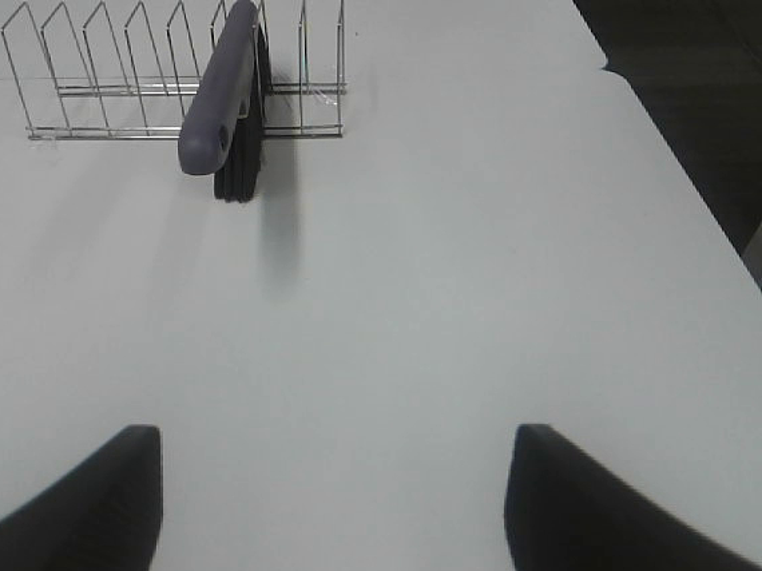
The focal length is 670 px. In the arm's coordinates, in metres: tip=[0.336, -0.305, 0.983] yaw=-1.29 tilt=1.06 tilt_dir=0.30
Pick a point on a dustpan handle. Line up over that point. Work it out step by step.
Dustpan handle: at (222, 96)
Spot straight below the gripper: below the image
Offset right in the image ≈ -0.072 m
Offset up in the image ≈ 0.333 m
Image right, in the arm's axes = (cos(yaw), sin(yaw)) = (cos(-1.29), sin(-1.29)) = (0.277, -0.961)
Image up, in the arm's axes = (-sin(yaw), cos(yaw)) = (0.961, 0.277)
Move = offset right × image right + offset up × image up = -0.072 × (0.277, -0.961) + 0.333 × (0.961, 0.277) = (0.300, 0.161) m
New position = tip + move = (0.336, -0.305) + (0.300, 0.161) = (0.636, -0.144) m
Length of the move = √(0.300² + 0.161²) = 0.340 m
Already lined up (within 0.02 m)? 0.340 ≥ 0.02, so no
